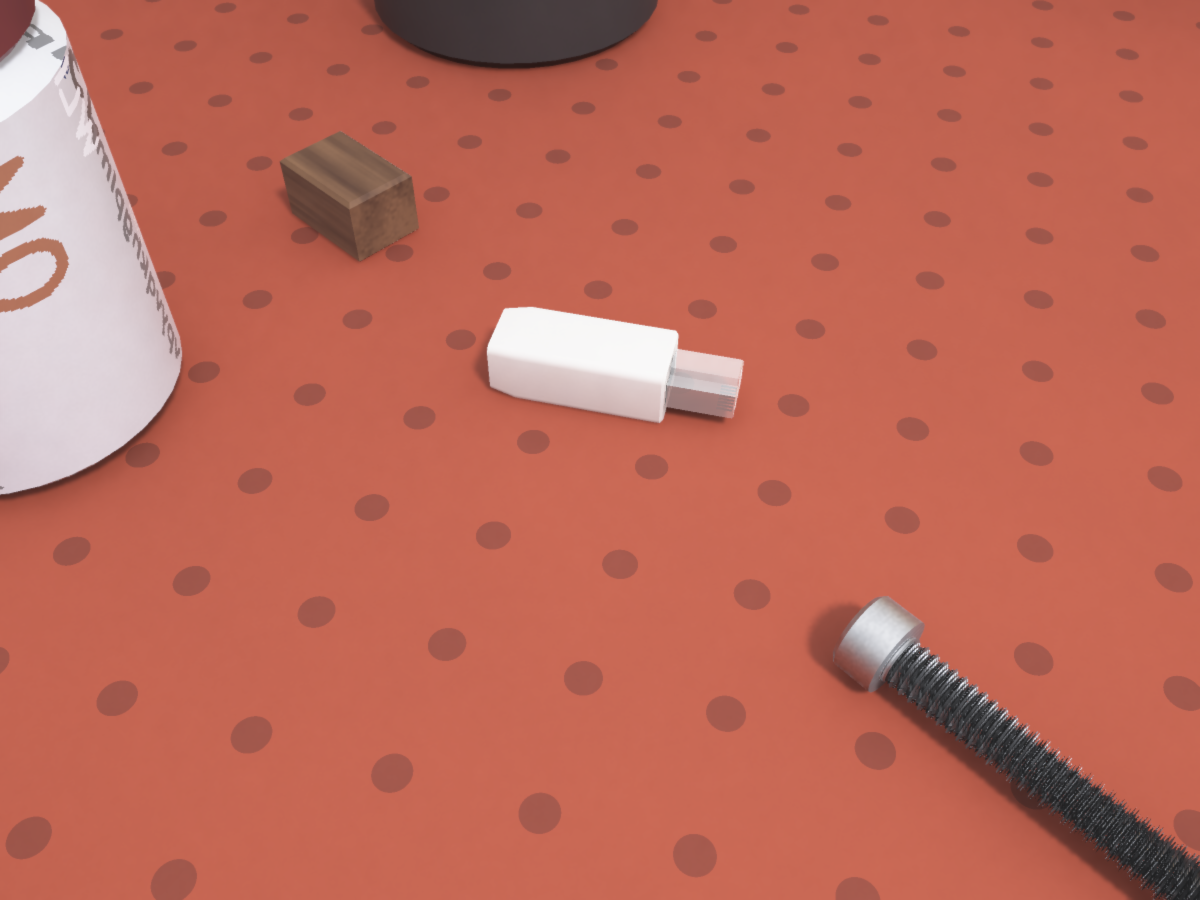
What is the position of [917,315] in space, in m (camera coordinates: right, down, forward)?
(0.077, -0.032, 0.265)

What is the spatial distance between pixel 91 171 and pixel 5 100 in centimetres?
2.3

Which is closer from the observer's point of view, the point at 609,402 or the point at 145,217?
the point at 609,402

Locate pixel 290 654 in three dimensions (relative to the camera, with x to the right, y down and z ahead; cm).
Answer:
(-5.7, 3.8, 20.2)

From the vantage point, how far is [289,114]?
32.2cm

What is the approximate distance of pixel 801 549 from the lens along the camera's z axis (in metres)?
0.219

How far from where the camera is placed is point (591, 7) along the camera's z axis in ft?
1.080

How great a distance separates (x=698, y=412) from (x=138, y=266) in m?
0.118

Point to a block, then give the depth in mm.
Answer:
(350, 195), 266 mm

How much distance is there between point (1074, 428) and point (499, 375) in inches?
4.98

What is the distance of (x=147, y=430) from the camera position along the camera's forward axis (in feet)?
0.782

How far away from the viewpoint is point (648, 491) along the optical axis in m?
0.228

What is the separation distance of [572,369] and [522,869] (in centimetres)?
10.2

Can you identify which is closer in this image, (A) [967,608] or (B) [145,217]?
(A) [967,608]

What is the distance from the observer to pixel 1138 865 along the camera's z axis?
0.167 meters

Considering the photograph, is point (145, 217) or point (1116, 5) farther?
point (1116, 5)

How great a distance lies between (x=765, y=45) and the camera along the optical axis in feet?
1.153

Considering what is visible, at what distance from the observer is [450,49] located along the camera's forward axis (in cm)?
33.5
